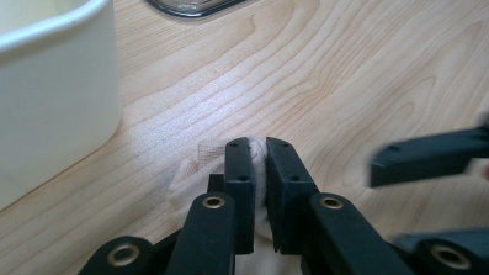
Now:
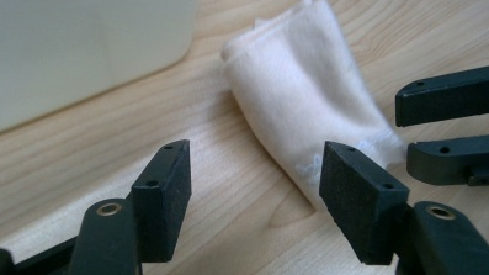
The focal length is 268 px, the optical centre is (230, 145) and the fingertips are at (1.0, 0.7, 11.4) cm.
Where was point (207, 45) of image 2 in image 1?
[143, 108]
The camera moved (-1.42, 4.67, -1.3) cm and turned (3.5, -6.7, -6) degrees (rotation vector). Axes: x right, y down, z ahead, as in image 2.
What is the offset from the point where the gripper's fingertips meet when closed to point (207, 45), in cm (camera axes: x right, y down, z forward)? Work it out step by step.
Same point in image 1: (143, 108)
Lens distortion: small
With the camera's turn undone = (143, 108) rotated by (-3.5, 6.7, 6) degrees = (180, 118)
Parallax in y = 118 − 45 = 73 px
Pixels from centre = 118 − 145 = -27 px
Depth = (focal length × move down − pixels from centre × move ahead) ÷ parallax = (268 × 4.67 − (-27) × (-1.3)) ÷ 73 = (1251.56 − 35.1) ÷ 73 = 1216.46 ÷ 73 = 16.7 cm
Right of the camera = (x − centre x) × depth ÷ focal length = (207 − 230) × 16.7 ÷ 268 = -1.4 cm
Down from the camera = (y − centre y) × depth ÷ focal length = (45 − 145) × 16.7 ÷ 268 = -6.2 cm
From the fingertips = (right, down, depth) − fingertips = (-1.4, -6.2, 16.7) − (1.0, 0.7, 11.4) = (-2.4, -6.9, 5.3) cm
Between the fingers? no
